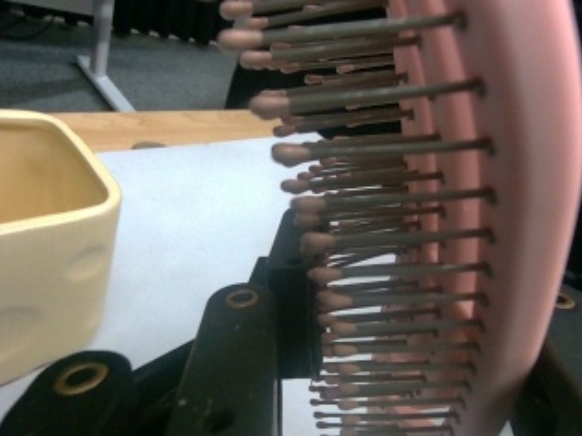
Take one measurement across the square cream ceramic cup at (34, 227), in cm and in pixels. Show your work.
True size ≈ 13.0 cm
Opposite edges: (34, 113), (34, 368)
Apparent size = 368 − 113 = 255 px
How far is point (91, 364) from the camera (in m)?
0.059
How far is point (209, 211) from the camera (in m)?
0.373
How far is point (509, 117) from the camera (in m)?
0.048
